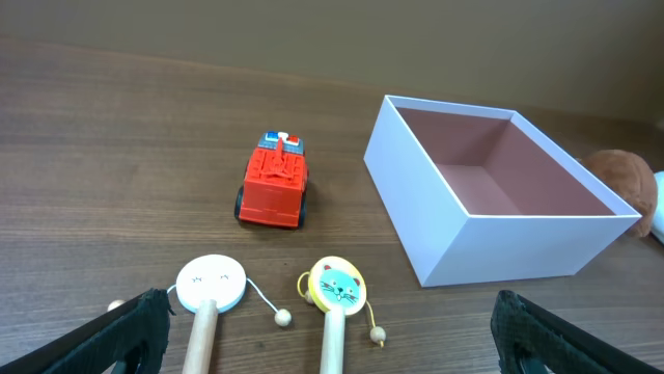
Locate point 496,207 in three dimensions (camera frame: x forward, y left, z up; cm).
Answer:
(42.2, -20.6, -2.4)

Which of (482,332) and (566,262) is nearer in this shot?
(482,332)

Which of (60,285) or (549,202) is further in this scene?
(549,202)

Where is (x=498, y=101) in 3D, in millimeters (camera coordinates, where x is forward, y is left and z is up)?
(722, -357, 187)

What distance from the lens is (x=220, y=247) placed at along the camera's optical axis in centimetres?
28.9

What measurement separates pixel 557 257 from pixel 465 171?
0.589 ft

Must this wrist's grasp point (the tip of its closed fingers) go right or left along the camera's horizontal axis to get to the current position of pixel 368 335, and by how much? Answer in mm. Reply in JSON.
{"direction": "right", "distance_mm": 28}

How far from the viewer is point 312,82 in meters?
0.592

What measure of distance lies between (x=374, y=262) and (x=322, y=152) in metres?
0.173

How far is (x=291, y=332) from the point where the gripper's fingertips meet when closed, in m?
0.169

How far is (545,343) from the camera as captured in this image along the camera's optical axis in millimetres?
72

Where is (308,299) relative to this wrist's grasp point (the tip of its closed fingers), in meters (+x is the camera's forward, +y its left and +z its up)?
(0.169, 0.018, -0.054)

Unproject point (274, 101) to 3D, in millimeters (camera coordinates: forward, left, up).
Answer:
(512, 89, 132)

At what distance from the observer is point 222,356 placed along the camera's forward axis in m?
0.222

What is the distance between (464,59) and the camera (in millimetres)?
644

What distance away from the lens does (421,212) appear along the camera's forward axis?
30.2 centimetres

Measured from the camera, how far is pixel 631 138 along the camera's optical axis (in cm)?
74.0

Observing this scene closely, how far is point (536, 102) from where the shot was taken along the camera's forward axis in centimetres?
74.4

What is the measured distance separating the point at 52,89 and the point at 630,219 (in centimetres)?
64.1

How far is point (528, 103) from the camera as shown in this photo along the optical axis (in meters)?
0.742

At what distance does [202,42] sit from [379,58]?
30.3cm

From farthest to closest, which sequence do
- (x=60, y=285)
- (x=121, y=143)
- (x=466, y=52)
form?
(x=466, y=52)
(x=121, y=143)
(x=60, y=285)

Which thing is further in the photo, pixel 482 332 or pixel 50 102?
pixel 50 102

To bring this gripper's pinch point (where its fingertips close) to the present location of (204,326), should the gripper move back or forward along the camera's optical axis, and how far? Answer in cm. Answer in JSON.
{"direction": "forward", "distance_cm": 12.5}

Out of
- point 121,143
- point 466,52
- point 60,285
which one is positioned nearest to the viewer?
point 60,285

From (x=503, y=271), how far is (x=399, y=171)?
13.5 cm

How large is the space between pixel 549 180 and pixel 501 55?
0.373 metres
